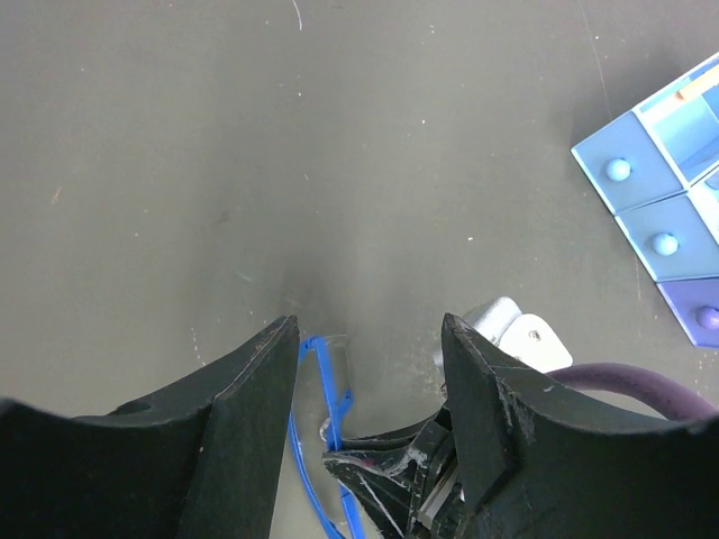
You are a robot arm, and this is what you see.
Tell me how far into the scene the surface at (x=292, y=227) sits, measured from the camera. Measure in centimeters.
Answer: 33.9 cm
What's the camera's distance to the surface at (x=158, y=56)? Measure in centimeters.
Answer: 33.0 cm
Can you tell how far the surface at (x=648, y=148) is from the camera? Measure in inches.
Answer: 13.1 in
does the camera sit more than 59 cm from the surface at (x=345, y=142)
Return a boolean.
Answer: false
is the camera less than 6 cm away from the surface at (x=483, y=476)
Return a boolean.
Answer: false
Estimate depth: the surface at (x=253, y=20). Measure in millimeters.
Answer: 349 mm
